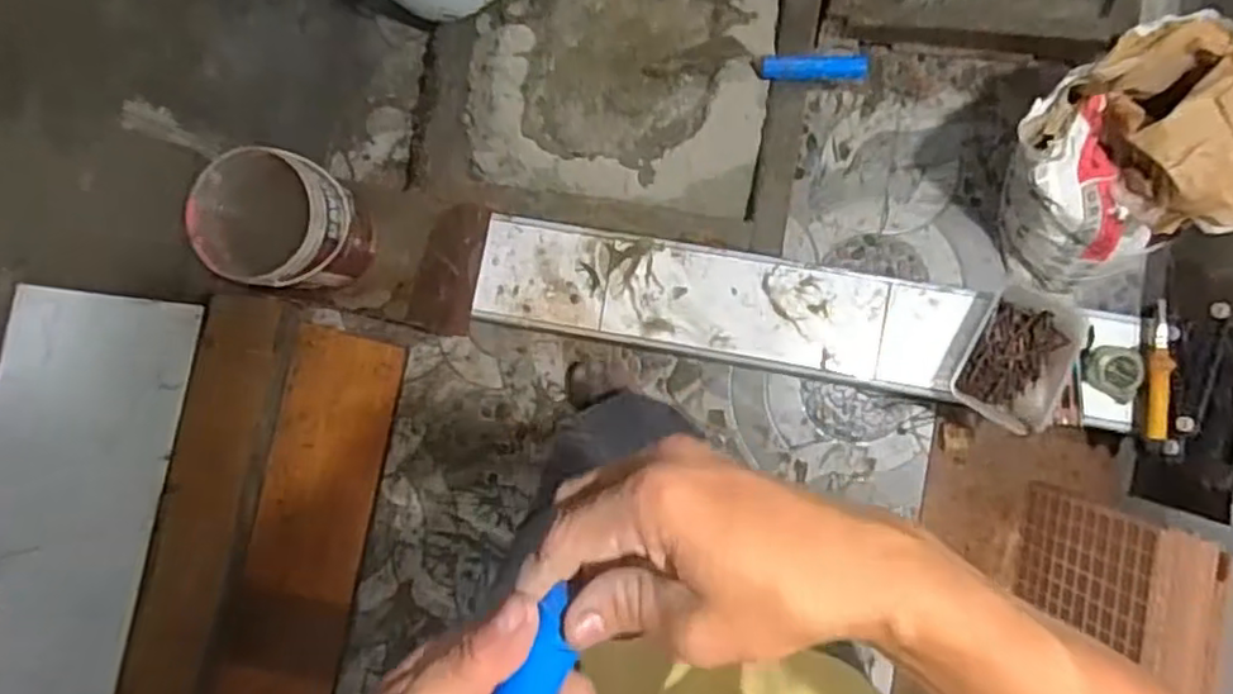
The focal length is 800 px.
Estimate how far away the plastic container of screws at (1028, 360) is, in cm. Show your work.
Opposite edges: (1046, 298), (995, 423)
Real span ~ 18.0 cm
Apparent span = sqrt((1046 - 995)**2 + (423 - 298)**2) = 135 px
Depth = focal length * real span / apparent span = 800 * 18.0 / 135 = 106.7 cm
